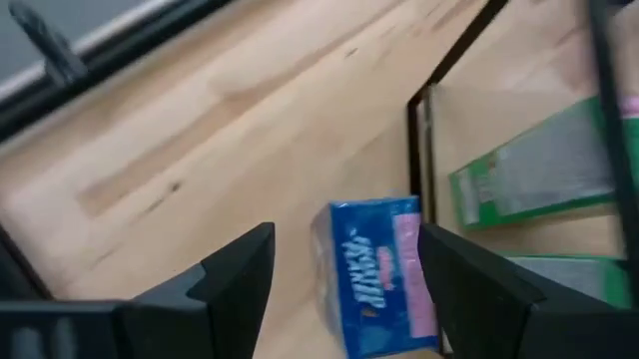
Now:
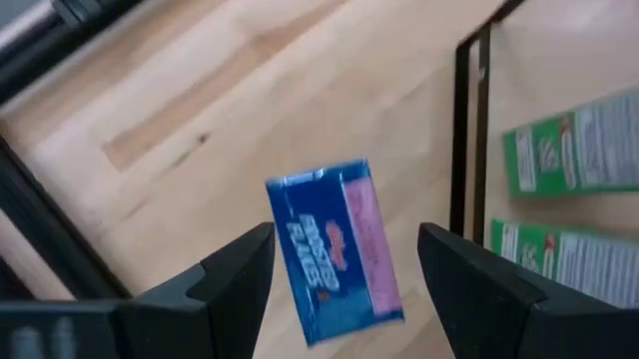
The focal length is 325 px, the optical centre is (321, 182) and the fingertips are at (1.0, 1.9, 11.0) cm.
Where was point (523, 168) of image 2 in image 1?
[467, 203]
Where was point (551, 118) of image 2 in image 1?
[481, 157]
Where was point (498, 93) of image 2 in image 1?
[441, 140]
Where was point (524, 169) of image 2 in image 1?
[468, 204]
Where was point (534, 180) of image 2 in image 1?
[477, 213]
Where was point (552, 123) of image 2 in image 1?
[482, 161]
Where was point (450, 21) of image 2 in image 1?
[400, 83]
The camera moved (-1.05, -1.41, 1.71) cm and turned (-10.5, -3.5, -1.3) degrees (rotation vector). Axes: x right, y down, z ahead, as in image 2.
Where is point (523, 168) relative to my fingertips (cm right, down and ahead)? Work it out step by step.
Same point in image 1: (467, 203)
Lens distortion: small
Without the rotation = (467, 203) rotated by (10.5, 3.5, 1.3) degrees = (492, 147)
Parallax in x = 492 - 523 = -31 px
Pixels from centre = 492 - 321 = 171 px
Depth = (focal length · move right - pixels from centre · move ahead) / parallax = (325 · (-1.05) - 171 · 1.71) / (-31) = (-341.25 - 292.41) / (-31) = -633.66 / (-31) = 20.4 cm
Right of the camera = (x - centre x) · depth / focal length = (523 - 321) · 20.4 / 325 = 12.7 cm
Down from the camera = (y - centre y) · depth / focal length = (168 - 182) · 20.4 / 325 = -0.9 cm
From the fingertips = (right, down, depth) - fingertips = (12.7, -0.9, 20.4) - (1.0, 1.9, 11.0) = (11.7, -2.8, 9.4) cm
Between the fingers? no
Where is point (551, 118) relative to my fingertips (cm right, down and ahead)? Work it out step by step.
Same point in image 1: (481, 157)
Lens distortion: small
Without the rotation = (481, 157) rotated by (10.5, 3.5, 1.3) degrees = (513, 98)
Parallax in x = 513 - 551 = -38 px
Pixels from centre = 513 - 321 = 192 px
Depth = (focal length · move right - pixels from centre · move ahead) / parallax = (325 · (-1.05) - 192 · 1.71) / (-38) = (-341.25 - 328.32) / (-38) = -669.57 / (-38) = 17.6 cm
Right of the camera = (x - centre x) · depth / focal length = (551 - 321) · 17.6 / 325 = 12.5 cm
Down from the camera = (y - centre y) · depth / focal length = (118 - 182) · 17.6 / 325 = -3.5 cm
From the fingertips = (right, down, depth) - fingertips = (12.5, -3.5, 17.6) - (1.0, 1.9, 11.0) = (11.5, -5.4, 6.6) cm
Between the fingers? no
